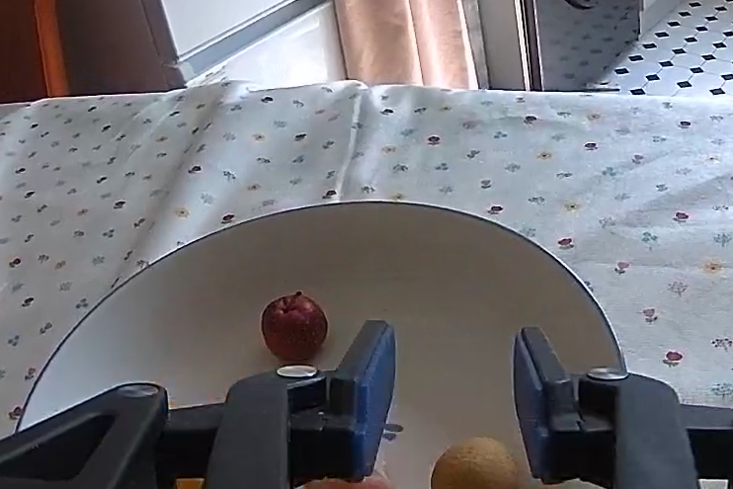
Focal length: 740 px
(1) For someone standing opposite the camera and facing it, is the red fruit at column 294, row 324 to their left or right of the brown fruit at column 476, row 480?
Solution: Right.
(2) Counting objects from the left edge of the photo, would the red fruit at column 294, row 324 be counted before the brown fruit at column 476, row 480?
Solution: Yes.
